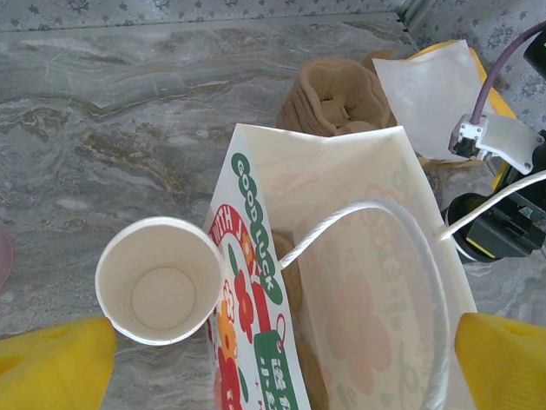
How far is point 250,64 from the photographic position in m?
0.558

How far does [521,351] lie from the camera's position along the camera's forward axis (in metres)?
0.068

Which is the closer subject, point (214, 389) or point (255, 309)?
point (255, 309)

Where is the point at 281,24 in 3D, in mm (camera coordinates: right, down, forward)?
(16, -328, 618)

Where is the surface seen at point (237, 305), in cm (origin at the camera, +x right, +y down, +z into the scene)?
(-2.5, 7.1, 24.2)

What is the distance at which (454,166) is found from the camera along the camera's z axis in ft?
1.926

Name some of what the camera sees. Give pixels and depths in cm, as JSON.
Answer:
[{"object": "paper bag", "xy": [248, 223], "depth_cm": 19.6}, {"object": "lidless cup", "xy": [159, 292], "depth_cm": 33.6}]

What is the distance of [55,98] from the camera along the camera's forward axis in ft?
1.456

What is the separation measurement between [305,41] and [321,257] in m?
0.453

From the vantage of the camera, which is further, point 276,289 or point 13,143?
point 13,143

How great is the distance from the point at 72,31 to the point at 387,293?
544 mm

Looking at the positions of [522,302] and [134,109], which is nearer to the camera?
[134,109]

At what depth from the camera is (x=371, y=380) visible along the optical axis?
0.862 feet

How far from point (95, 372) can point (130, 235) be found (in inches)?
7.12

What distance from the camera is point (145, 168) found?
440mm

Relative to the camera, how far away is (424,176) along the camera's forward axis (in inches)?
8.29

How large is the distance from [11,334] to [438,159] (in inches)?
22.60

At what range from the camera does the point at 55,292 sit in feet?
1.181
